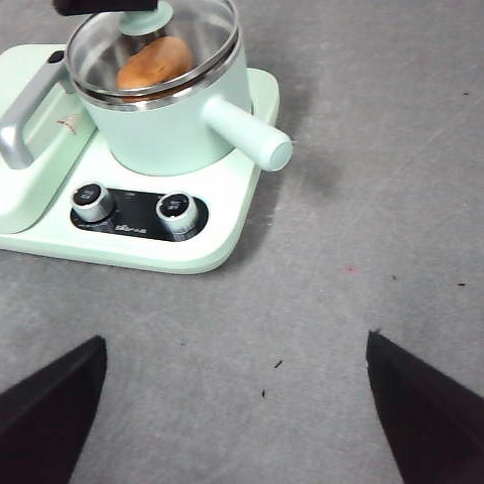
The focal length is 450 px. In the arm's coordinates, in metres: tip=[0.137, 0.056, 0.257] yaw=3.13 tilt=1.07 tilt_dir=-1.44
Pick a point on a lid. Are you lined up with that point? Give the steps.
Lid: pixel (179, 39)
Spot straight below the gripper: below the picture
Offset right in the picture ≈ -0.074 m
Offset up in the picture ≈ 0.338 m
Picture right, in the arm's axes = (cos(yaw), sin(yaw)) = (cos(3.13), sin(3.13)) = (-1.000, 0.012)
Picture up, in the arm's axes = (-sin(yaw), cos(yaw)) = (-0.012, -1.000)
Move = offset right × picture right + offset up × picture up = -0.074 × (-1.000, 0.012) + 0.338 × (-0.012, -1.000) = (0.070, -0.339) m
Goal = tip + move = (0.137, 0.056) + (0.070, -0.339) = (0.207, -0.283) m
Distance to move = √(0.070² + (-0.339)²) = 0.346 m
Lined up (within 0.02 m)? 0.346 ≥ 0.02, so no
